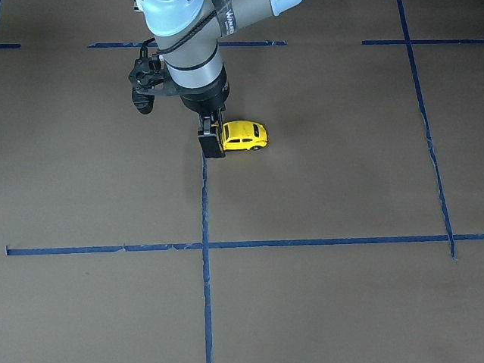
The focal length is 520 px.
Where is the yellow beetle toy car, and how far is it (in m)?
(235, 135), 0.873 m
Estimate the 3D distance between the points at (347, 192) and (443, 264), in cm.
19.1
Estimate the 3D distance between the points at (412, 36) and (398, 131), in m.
0.22
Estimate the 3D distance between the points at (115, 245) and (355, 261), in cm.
38.3
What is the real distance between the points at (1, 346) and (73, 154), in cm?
31.9
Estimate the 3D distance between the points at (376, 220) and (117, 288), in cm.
43.0
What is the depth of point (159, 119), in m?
0.93
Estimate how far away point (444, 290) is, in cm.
81.7
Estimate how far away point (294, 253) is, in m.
0.84
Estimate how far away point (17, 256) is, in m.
0.81
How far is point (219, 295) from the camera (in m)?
0.81
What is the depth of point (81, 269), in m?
0.81
